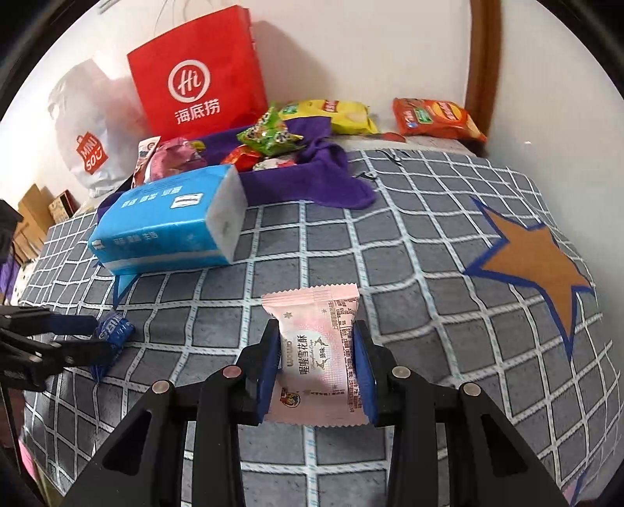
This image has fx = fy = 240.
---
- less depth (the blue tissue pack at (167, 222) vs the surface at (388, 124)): The blue tissue pack at (167, 222)
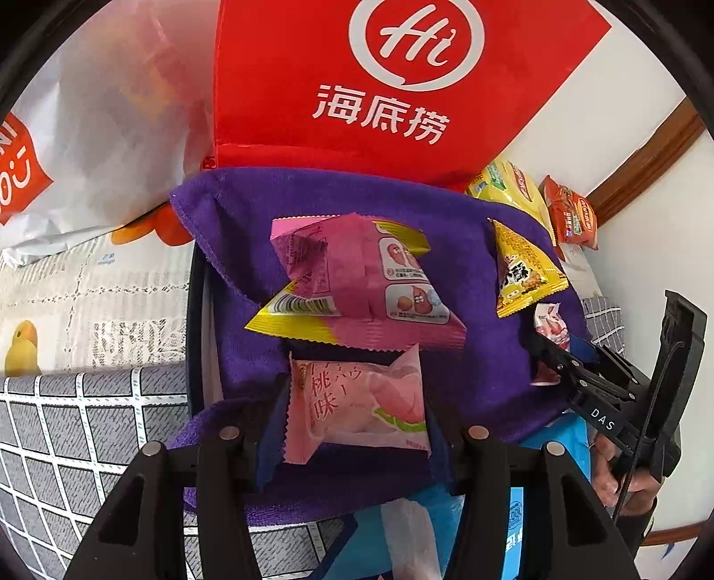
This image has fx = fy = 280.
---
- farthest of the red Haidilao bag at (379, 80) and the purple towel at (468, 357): The purple towel
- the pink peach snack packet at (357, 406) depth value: 96 millimetres
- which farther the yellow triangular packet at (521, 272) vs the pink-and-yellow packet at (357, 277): The yellow triangular packet
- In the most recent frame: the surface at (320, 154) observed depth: 175 millimetres
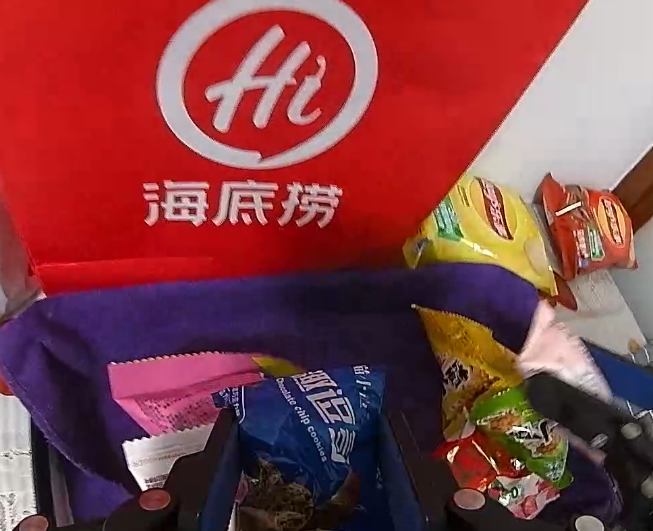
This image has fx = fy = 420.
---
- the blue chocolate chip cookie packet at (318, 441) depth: 101 millimetres
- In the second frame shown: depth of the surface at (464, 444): 67 millimetres
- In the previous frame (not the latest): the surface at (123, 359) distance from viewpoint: 119 millimetres
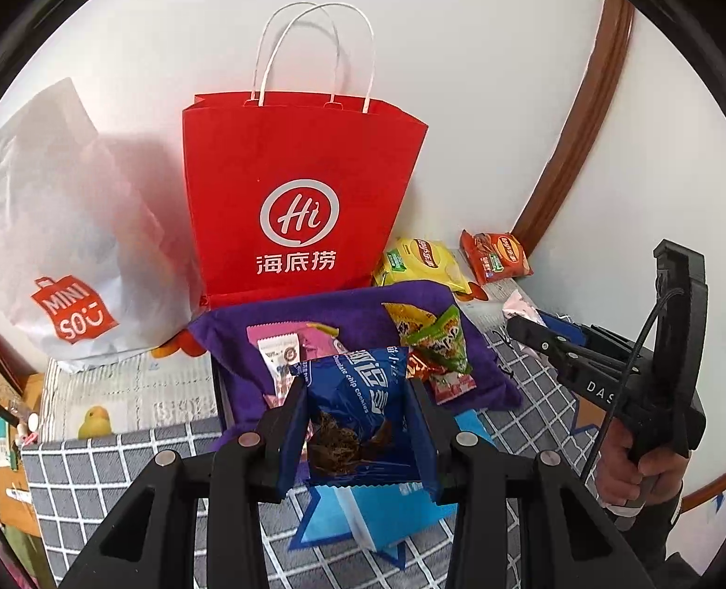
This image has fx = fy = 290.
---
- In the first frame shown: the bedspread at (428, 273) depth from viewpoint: 162 millimetres
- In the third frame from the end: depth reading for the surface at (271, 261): 170 millimetres
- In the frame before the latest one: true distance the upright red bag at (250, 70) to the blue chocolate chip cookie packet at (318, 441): 125 millimetres
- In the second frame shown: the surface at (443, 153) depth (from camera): 183 millimetres
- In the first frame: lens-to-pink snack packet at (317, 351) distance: 103 millimetres
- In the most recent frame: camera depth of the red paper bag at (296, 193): 266 millimetres
